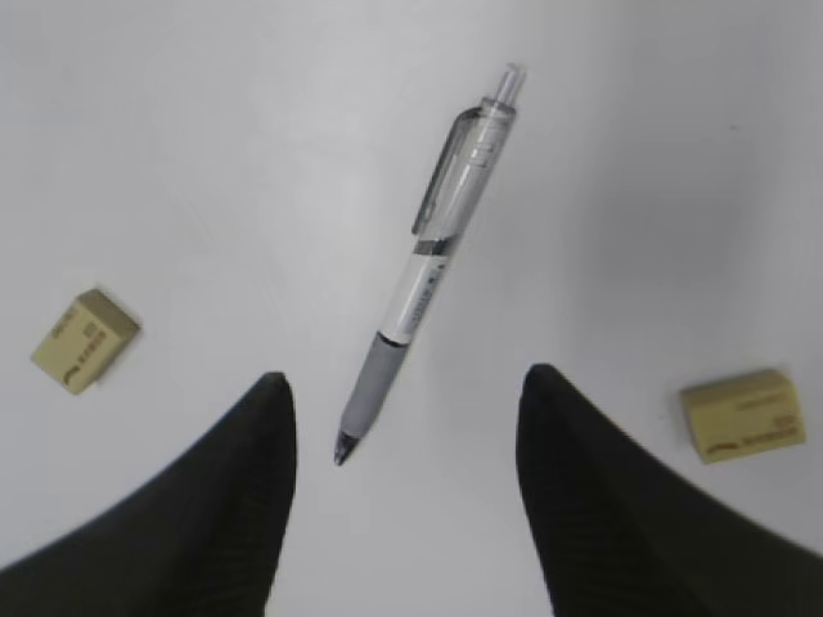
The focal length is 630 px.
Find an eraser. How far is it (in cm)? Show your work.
Pixel: (95, 328)
Edge pixels: (53, 376), (116, 305)
Size in the image = √((116 - 53)² + (376 - 305)²) = 95 px
Actual size ≈ 3.4 cm
Distance = focal length × actual size / size in the image = 630 × 3.4 / 95 = 22.5 cm
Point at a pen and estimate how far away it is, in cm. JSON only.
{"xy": [479, 134], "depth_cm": 19.3}
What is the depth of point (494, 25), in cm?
18.5
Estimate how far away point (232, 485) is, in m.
0.084
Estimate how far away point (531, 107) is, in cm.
19.0
